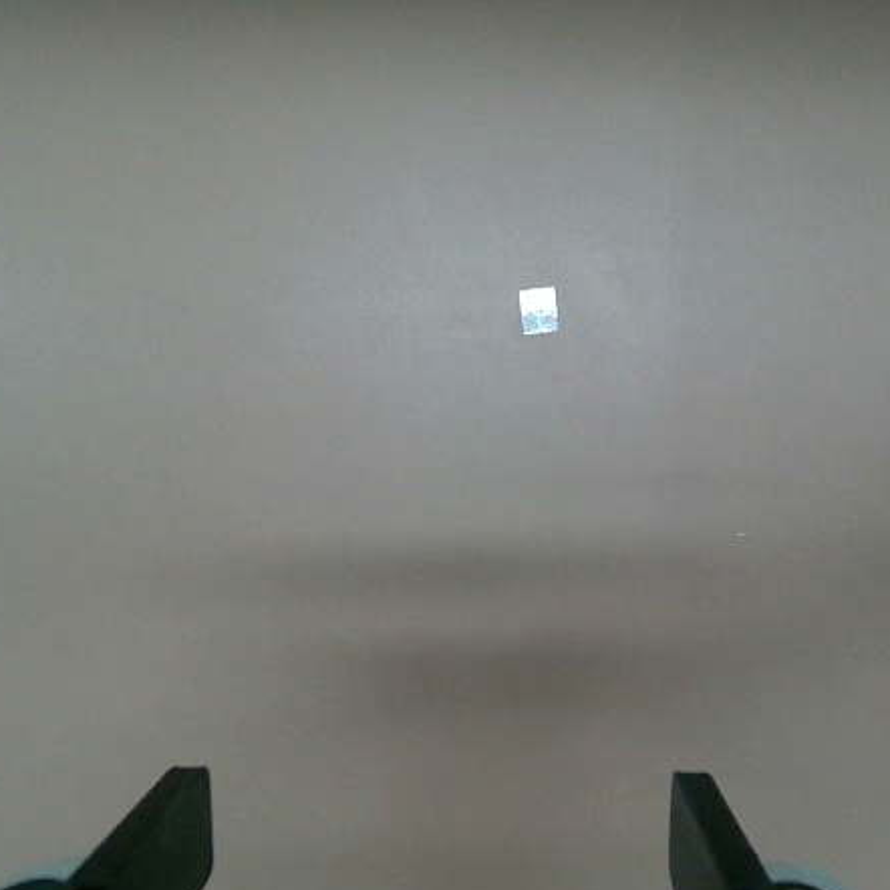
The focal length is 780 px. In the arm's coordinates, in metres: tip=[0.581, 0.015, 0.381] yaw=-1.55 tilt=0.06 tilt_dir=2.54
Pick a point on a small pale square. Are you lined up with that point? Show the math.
Small pale square: at (538, 307)
Going straight down, the gripper lands at: (499, 502)
Gap right in the image ≈ 0.029 m
Gap up in the image ≈ 0.135 m
Image right, in the arm's axes = (cos(yaw), sin(yaw)) = (cos(-1.55), sin(-1.55)) = (0.021, -1.000)
Image up, in the arm's axes = (-sin(yaw), cos(yaw)) = (1.000, 0.021)
Move = gap right × image right + gap up × image up = 0.029 × (0.021, -1.000) + 0.135 × (1.000, 0.021) = (0.136, -0.026) m
New position = tip + move = (0.581, 0.015) + (0.136, -0.026) = (0.717, -0.011) m
Length of the move = √(0.136² + (-0.026)²) = 0.138 m
Lined up (within 0.02 m)? 0.138 ≥ 0.02, so no
